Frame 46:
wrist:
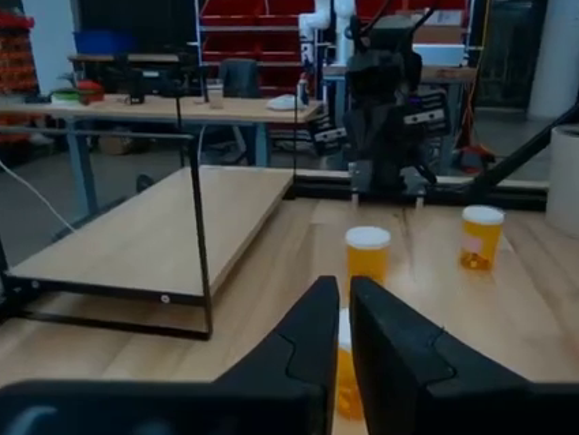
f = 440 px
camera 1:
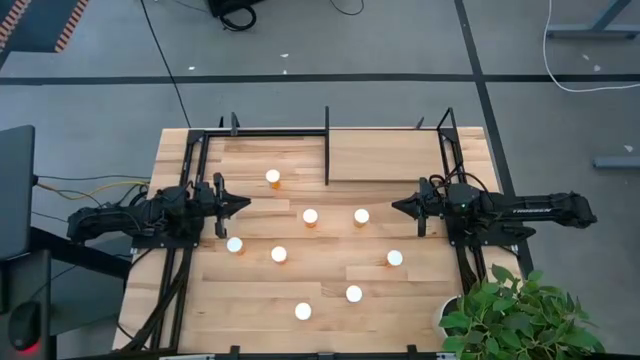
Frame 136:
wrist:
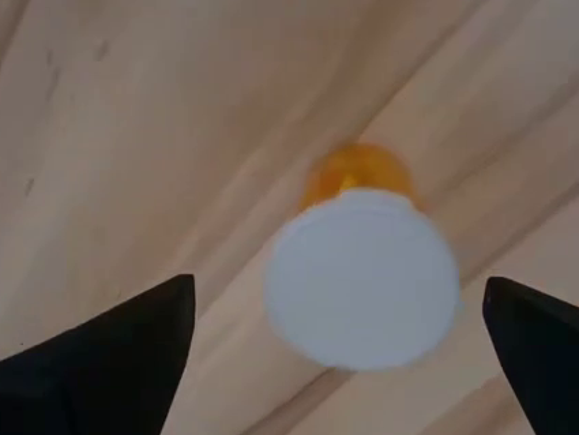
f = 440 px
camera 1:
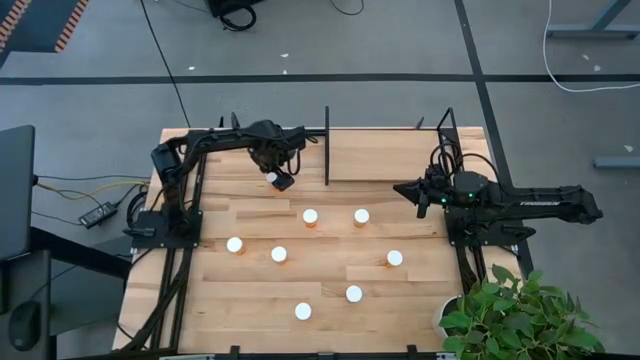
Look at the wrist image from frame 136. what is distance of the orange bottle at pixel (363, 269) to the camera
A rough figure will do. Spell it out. ten centimetres
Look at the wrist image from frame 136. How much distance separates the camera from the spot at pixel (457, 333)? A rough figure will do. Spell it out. eighteen centimetres
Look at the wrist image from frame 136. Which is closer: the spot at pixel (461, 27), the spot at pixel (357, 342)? the spot at pixel (357, 342)
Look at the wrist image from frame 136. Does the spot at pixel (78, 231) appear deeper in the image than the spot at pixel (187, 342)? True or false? true
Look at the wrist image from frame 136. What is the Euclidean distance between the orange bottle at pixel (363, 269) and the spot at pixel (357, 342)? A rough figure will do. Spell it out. two centimetres
